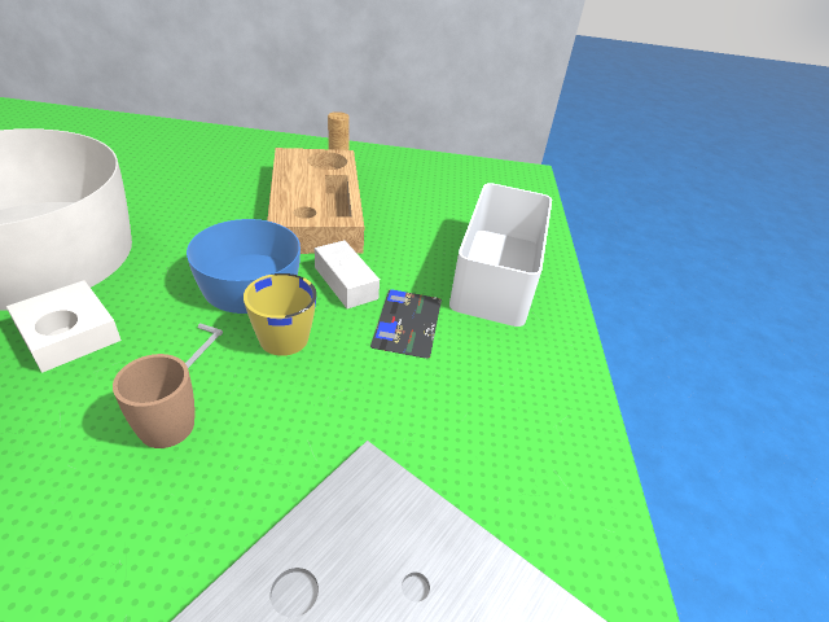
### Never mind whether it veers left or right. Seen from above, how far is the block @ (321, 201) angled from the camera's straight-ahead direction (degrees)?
13

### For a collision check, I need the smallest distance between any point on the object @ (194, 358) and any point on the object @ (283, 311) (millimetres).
31

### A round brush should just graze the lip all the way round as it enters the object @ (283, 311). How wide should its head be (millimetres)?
52

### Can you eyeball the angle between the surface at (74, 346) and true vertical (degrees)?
0

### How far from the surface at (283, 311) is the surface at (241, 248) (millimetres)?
111

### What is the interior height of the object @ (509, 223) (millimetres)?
60

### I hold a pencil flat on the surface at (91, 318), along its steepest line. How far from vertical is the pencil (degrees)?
90

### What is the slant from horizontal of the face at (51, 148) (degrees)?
87

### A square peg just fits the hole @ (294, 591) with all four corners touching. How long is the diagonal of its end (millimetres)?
27

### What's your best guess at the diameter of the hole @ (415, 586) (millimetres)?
17

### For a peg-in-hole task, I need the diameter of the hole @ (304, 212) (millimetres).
24

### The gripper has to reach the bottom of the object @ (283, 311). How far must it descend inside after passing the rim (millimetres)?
46

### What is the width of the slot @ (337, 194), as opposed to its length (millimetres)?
26

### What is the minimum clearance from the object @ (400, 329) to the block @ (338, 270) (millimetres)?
7

